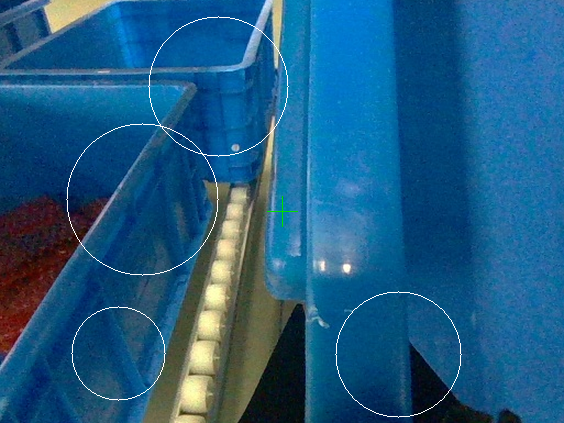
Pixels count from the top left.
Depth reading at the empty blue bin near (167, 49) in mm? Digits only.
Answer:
909
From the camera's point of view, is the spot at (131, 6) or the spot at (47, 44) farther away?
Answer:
spot at (131, 6)
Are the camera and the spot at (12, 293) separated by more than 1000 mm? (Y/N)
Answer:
N
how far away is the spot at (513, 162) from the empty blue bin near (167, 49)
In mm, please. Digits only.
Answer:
815
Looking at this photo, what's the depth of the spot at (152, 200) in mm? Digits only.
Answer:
377
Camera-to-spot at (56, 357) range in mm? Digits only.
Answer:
240
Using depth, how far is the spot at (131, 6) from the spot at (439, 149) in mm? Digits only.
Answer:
816
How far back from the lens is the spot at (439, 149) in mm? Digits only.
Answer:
247
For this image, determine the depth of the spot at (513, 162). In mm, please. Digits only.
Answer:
241
